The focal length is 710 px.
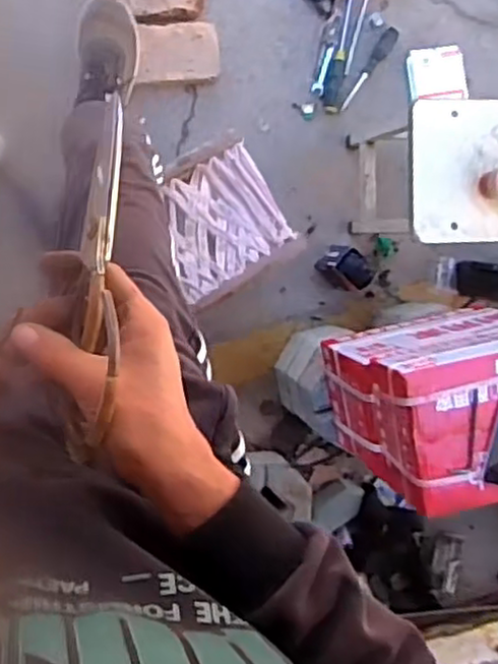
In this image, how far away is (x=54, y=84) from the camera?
141.8cm

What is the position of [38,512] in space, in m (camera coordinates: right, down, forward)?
(-0.127, 0.108, 0.434)

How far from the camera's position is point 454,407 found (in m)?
1.00

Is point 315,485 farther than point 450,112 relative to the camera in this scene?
Yes

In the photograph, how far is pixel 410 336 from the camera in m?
1.19

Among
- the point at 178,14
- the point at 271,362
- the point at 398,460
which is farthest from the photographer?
the point at 271,362

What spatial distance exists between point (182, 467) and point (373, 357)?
2.326 ft

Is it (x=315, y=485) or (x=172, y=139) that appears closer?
(x=172, y=139)

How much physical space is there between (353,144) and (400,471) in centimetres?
69.2

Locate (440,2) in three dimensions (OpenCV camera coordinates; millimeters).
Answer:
(394, -677, 1434)

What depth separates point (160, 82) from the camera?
1298 millimetres

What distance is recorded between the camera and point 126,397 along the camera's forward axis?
39.5cm

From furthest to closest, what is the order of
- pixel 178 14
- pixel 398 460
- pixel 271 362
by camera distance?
pixel 271 362
pixel 178 14
pixel 398 460

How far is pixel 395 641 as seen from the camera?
0.43 m

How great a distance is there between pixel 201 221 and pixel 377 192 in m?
0.41

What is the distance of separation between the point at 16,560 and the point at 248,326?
1.09m

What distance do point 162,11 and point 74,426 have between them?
1107 millimetres

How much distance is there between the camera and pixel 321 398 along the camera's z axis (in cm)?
129.6

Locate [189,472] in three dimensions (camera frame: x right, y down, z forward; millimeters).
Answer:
(-34, 77, 405)

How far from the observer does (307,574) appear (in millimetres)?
428

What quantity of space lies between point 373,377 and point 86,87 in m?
0.63

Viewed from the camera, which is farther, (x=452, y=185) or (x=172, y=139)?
(x=172, y=139)

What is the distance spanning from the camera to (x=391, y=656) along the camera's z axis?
0.42 meters
